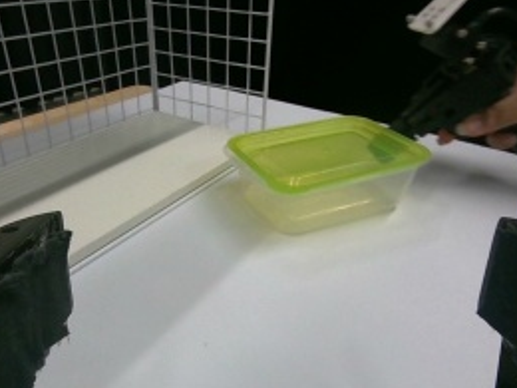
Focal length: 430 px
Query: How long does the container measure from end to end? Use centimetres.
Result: 16.5
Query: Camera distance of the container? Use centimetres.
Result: 32.7
